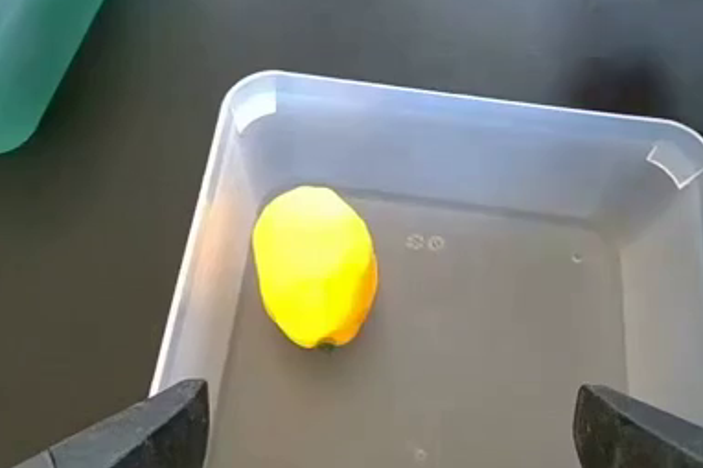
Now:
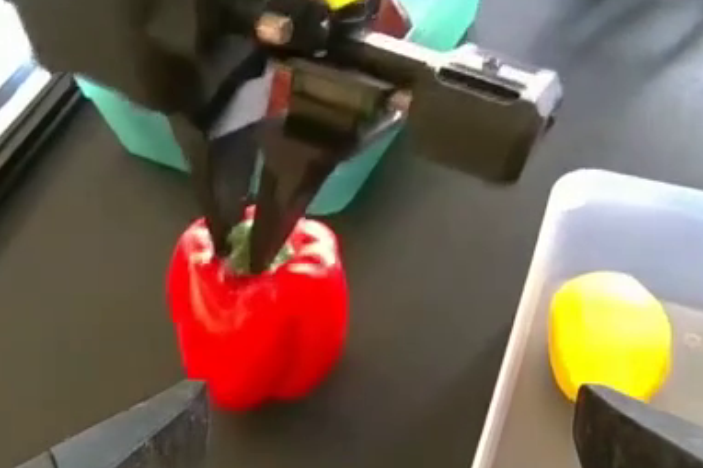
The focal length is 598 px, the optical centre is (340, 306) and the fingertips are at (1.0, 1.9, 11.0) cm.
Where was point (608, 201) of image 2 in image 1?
[299, 107]
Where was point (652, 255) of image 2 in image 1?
[353, 157]
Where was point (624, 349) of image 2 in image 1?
[321, 280]
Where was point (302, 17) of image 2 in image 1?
out of view
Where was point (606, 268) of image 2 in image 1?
[305, 181]
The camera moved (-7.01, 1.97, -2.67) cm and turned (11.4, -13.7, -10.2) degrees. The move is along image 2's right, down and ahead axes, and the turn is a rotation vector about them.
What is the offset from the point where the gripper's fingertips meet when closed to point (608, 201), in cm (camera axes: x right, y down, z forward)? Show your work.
Same point in image 1: (299, 107)
Lens distortion: small
Corrected for the turn = (299, 107) rotated by (-11.4, 13.7, 10.2) degrees = (466, 239)
Shift in x = 466 - 608 = -142 px
Pixels from centre = 466 - 340 = 126 px
Depth = (focal length * move right - pixels from centre * move ahead) / shift = (598 * (-7.01) - 126 * (-2.67)) / (-142) = (-4191.98 - (-336.42)) / (-142) = -3855.56 / (-142) = 27.2 cm
Right of the camera = (x - centre x) * depth / focal length = (608 - 340) * 27.2 / 598 = 12.2 cm
Down from the camera = (y - centre y) * depth / focal length = (201 - 306) * 27.2 / 598 = -4.8 cm
From the fingertips = (right, down, depth) - fingertips = (12.2, -4.8, 27.2) - (1.0, 1.9, 11.0) = (11.2, -6.7, 16.2) cm
If I closed now, would that point be between the fingertips? no
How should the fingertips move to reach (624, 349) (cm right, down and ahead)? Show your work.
Same point in image 1: (321, 280)
Lens distortion: small
Corrected for the turn = (321, 280) rotated by (-11.4, 13.7, 10.2) degrees = (460, 410)
Shift in x = 460 - 624 = -164 px
Pixels from centre = 460 - 340 = 120 px
Depth = (focal length * move right - pixels from centre * move ahead) / shift = (598 * (-7.01) - 120 * (-2.67)) / (-164) = (-4191.98 - (-320.4)) / (-164) = -3871.58 / (-164) = 23.6 cm
Right of the camera = (x - centre x) * depth / focal length = (624 - 340) * 23.6 / 598 = 11.2 cm
Down from the camera = (y - centre y) * depth / focal length = (349 - 306) * 23.6 / 598 = 1.7 cm
From the fingertips = (right, down, depth) - fingertips = (11.2, 1.7, 23.6) - (1.0, 1.9, 11.0) = (10.2, -0.2, 12.6) cm
If I closed now, would that point be between the fingertips? no
